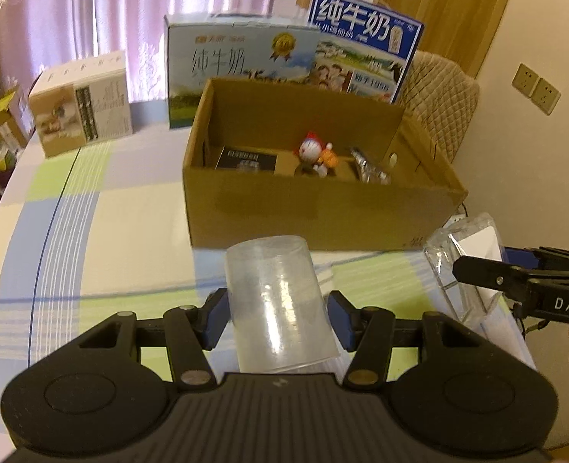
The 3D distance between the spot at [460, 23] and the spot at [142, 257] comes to ninety-six centimetres.
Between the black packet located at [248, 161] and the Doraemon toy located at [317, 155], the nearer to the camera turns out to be the black packet.
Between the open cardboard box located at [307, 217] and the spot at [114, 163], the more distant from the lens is the spot at [114, 163].
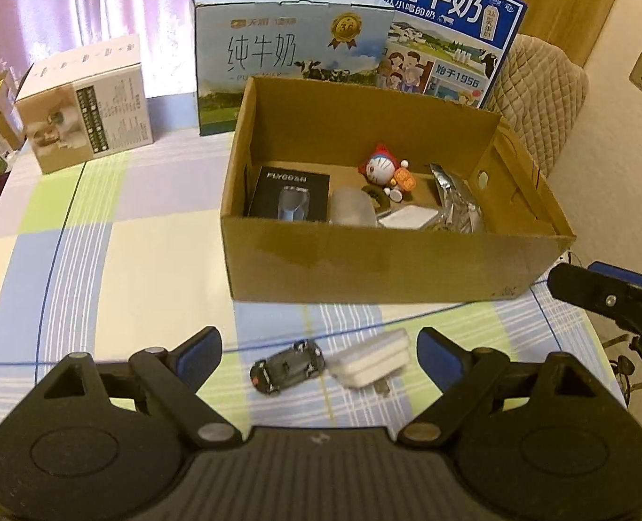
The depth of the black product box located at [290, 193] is thirty-seven centimetres.
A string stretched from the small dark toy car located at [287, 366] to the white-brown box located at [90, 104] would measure forty centimetres.
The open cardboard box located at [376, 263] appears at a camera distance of twenty-nine centimetres.
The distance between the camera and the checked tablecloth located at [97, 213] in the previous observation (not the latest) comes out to thirty-four centimetres.
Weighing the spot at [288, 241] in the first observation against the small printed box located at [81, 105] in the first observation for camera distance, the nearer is the spot at [288, 241] in the first observation.
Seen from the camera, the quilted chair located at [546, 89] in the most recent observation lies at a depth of sixty-three centimetres.
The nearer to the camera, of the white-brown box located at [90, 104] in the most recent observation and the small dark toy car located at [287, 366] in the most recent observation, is the small dark toy car.
